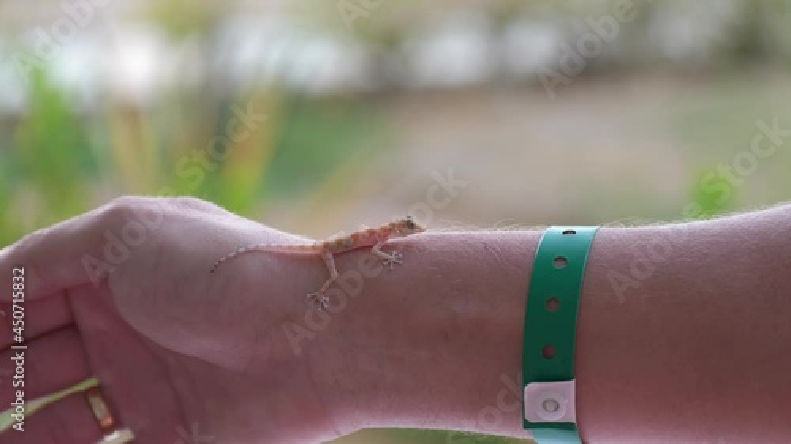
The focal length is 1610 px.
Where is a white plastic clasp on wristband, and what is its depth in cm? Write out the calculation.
Position in the image: (551, 402)
Endpoints: (526, 402), (575, 402)
Span in pixels = 575 - 526 = 49 px
True span: about 1.5 cm
Depth = focal length * true span / span in pixels = 1610 * 1.5 / 49 = 49.3 cm
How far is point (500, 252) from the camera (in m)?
0.52
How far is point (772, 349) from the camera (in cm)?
46.8
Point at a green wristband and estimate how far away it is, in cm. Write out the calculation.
Position in the image: (554, 334)
Endpoints: (544, 443), (562, 226)
Span in pixels = sqrt((562 - 544)^2 + (443 - 226)^2) = 218 px
True span: about 6.6 cm
Depth = focal length * true span / span in pixels = 1610 * 6.6 / 218 = 48.7 cm
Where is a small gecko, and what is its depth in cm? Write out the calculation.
Position in the image: (340, 247)
Endpoints: (211, 272), (424, 229)
Span in pixels = sqrt((424 - 211)^2 + (272 - 229)^2) = 217 px
True span: about 7.5 cm
Depth = focal length * true span / span in pixels = 1610 * 7.5 / 217 = 55.6 cm
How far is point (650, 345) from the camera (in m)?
0.48
